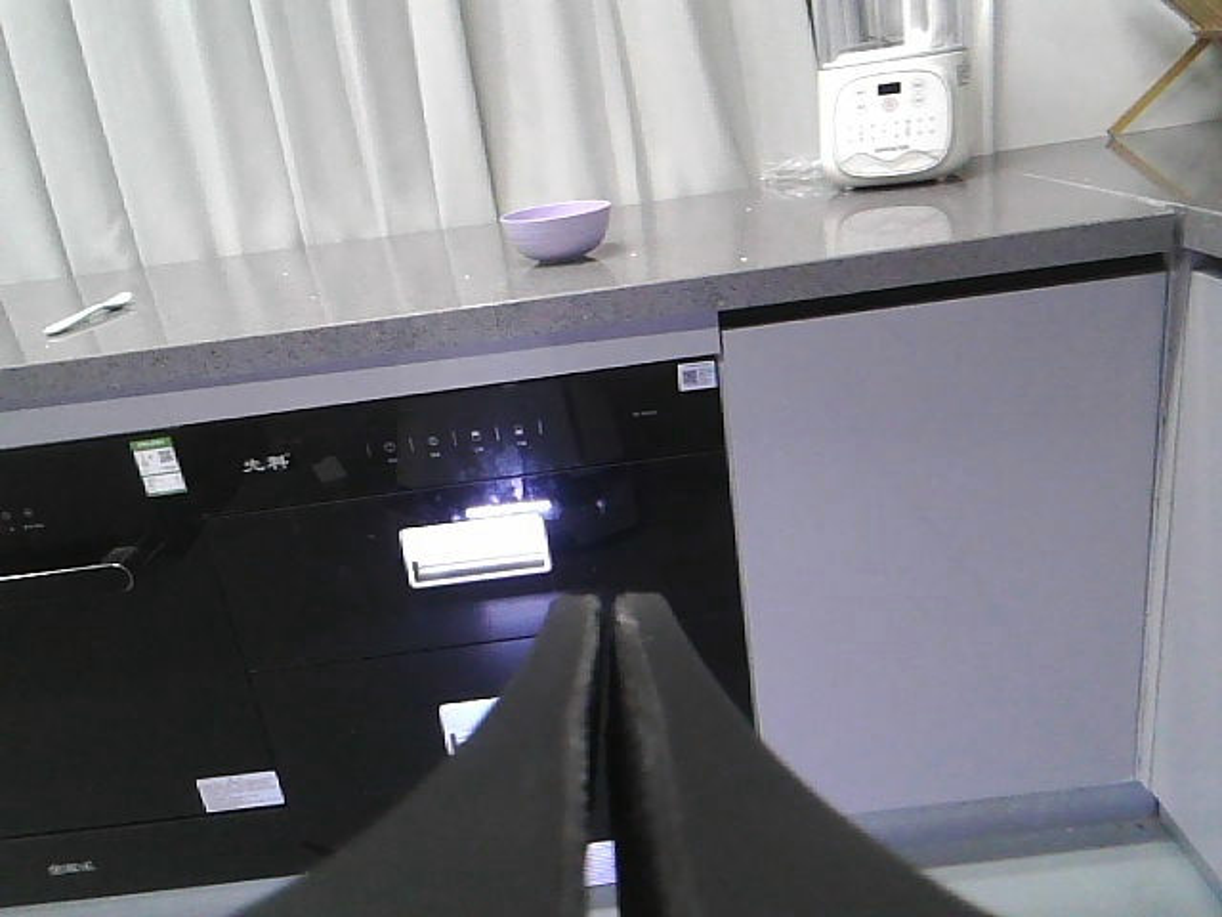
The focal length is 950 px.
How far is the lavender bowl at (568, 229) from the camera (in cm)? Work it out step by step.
Real size ≈ 11.6 cm
Edges: (509, 240), (607, 223)
Apparent size = √((607 - 509)² + (240 - 223)²) = 99 px
Depth = focal length × real size / apparent size = 950 × 11.6 / 99 = 111.3 cm
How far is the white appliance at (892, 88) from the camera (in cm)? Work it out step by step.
Real size ≈ 19.5 cm
Edges: (818, 94), (970, 83)
Apparent size = √((970 - 818)² + (94 - 83)²) = 152 px
Depth = focal length × real size / apparent size = 950 × 19.5 / 152 = 121.9 cm
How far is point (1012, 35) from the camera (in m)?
1.475
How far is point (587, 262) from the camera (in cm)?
112.0
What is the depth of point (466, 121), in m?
1.516
